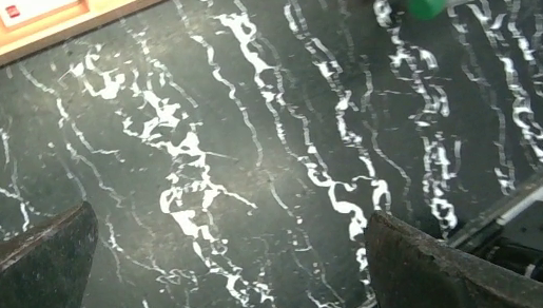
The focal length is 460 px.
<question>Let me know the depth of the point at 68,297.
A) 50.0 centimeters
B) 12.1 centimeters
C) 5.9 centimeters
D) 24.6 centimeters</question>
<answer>B</answer>
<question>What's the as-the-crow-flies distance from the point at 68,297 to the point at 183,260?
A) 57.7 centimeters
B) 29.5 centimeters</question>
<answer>B</answer>
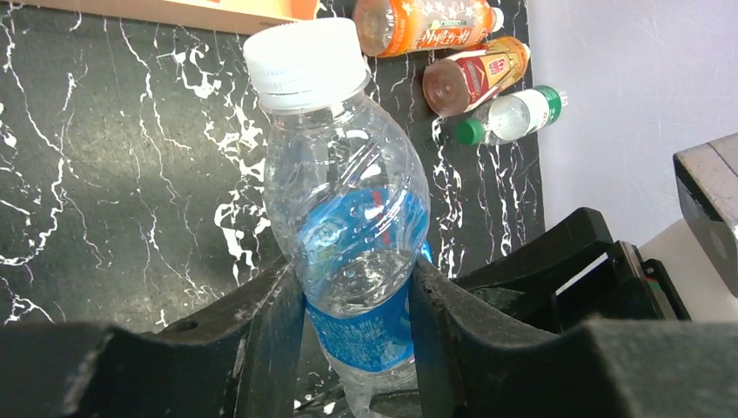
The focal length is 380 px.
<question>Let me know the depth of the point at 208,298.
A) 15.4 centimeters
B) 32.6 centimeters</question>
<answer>B</answer>
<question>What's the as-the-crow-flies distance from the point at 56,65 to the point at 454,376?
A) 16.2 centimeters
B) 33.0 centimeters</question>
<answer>B</answer>
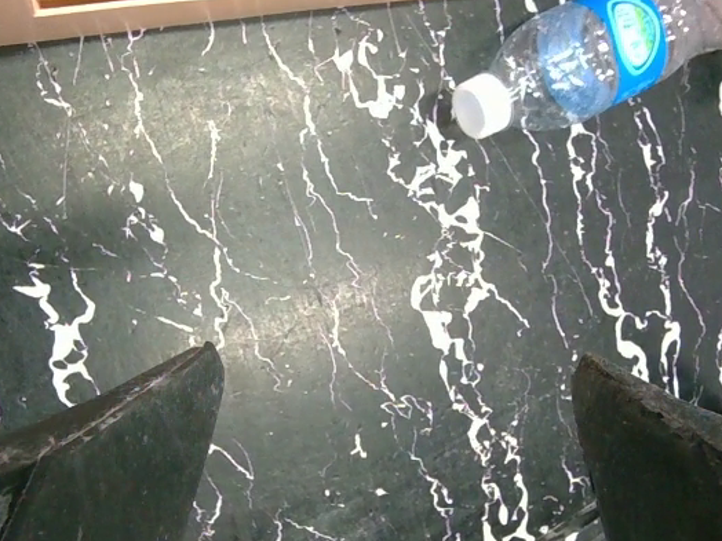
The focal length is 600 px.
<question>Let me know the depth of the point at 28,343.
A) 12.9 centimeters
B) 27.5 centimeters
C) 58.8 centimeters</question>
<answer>B</answer>
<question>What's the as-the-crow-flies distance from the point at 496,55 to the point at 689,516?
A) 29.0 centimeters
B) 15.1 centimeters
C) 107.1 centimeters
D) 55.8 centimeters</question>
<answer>A</answer>
